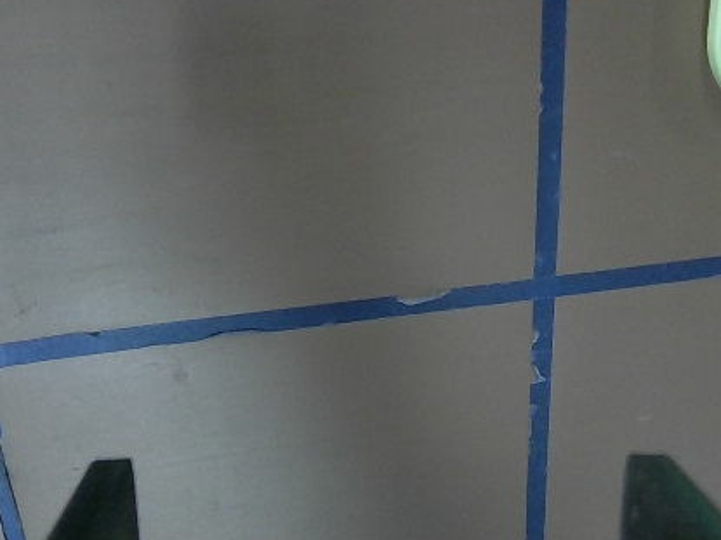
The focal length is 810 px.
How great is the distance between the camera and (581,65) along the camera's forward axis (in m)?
0.320

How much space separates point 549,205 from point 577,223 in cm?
1.5

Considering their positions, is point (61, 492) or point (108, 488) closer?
point (108, 488)

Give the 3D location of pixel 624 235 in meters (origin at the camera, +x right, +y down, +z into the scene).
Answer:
(0.112, -0.015, 0.350)

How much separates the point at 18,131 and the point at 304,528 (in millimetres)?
214

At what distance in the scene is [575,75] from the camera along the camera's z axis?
12.66 inches

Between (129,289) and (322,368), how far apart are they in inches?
3.45

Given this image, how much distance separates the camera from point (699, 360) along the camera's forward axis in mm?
381

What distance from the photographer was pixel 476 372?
361mm

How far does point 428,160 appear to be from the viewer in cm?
32.3

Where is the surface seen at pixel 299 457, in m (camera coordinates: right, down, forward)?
(-0.027, 0.084, 0.360)

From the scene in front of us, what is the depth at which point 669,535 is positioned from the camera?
0.126 meters

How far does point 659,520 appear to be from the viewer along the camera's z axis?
13.0cm

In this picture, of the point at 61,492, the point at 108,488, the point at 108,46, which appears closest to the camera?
the point at 108,488

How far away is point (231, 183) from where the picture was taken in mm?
312

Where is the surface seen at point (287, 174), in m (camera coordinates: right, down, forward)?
(-0.028, -0.037, 0.314)

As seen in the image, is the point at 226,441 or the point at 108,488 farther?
the point at 226,441

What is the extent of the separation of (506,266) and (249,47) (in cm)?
13.9

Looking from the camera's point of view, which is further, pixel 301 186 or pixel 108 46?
pixel 301 186

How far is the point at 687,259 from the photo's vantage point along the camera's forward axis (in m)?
0.360

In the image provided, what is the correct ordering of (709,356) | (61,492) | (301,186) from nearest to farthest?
(301,186)
(61,492)
(709,356)

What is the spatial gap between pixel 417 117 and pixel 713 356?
18.4 centimetres

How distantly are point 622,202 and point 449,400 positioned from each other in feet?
0.369
